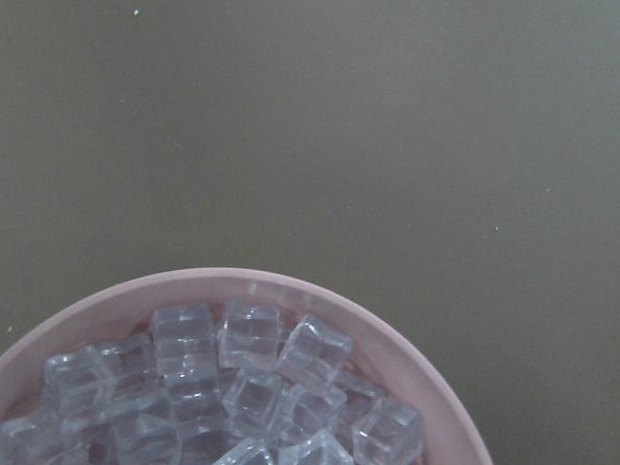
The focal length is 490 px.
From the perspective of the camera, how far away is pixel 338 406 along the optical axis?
0.704 ft

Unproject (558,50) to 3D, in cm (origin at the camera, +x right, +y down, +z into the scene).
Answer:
(16.4, -12.0, 32.6)

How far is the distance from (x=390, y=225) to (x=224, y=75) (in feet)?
0.449

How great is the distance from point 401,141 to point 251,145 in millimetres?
92

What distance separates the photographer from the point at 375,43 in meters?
0.316

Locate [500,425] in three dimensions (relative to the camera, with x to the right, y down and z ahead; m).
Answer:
(0.104, 0.105, 0.271)

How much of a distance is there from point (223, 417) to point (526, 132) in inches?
9.62

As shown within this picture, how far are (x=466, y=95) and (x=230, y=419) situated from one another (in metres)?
0.236

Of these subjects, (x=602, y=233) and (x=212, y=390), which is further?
(x=602, y=233)

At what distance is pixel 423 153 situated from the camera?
302mm

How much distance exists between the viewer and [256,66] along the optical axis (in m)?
0.305

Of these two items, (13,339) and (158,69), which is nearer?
(13,339)

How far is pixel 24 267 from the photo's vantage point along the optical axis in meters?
0.268

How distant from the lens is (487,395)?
0.897 feet

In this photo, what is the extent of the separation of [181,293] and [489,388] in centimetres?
17.8

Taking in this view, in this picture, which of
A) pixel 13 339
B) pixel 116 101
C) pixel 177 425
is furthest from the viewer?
pixel 116 101

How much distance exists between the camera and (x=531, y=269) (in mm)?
291

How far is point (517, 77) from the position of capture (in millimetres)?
319

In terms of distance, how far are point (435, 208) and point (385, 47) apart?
0.110 meters

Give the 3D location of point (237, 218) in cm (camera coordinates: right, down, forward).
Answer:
(-4.2, -0.8, 28.4)

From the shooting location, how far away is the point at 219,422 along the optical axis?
213 millimetres

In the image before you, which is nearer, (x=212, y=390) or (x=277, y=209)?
(x=212, y=390)

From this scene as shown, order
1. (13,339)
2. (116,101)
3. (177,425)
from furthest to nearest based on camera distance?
(116,101), (13,339), (177,425)
